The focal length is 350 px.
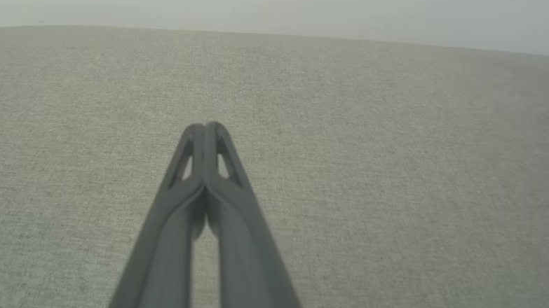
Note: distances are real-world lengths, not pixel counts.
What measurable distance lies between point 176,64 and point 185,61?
1.3 cm

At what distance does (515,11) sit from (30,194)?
837 mm

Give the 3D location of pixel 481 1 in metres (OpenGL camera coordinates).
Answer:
(0.389, 0.288, -0.661)

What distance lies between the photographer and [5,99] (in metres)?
0.278

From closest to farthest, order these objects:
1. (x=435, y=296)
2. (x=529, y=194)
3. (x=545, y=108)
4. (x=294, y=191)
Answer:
1. (x=435, y=296)
2. (x=294, y=191)
3. (x=529, y=194)
4. (x=545, y=108)

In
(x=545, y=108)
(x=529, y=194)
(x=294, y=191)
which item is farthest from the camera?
(x=545, y=108)

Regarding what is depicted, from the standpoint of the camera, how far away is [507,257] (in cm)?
23.7

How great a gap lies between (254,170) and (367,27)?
1.748ft

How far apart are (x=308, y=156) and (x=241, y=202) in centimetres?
19.7

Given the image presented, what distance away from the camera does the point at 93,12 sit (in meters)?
0.607

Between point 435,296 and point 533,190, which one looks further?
point 533,190

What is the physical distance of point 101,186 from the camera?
223mm

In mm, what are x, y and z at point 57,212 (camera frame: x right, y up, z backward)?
(-137, -38, -206)

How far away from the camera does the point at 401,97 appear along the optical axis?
1.163ft

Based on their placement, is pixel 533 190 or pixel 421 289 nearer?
pixel 421 289

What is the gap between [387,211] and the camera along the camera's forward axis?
0.247 m

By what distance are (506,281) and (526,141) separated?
15.3 cm

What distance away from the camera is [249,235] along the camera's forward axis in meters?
0.072

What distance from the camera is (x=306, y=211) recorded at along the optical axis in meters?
0.236

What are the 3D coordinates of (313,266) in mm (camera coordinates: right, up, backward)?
(21, -64, -212)

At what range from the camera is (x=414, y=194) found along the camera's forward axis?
0.261 metres

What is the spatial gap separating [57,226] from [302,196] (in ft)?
0.520

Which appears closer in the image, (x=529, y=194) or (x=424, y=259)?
(x=424, y=259)
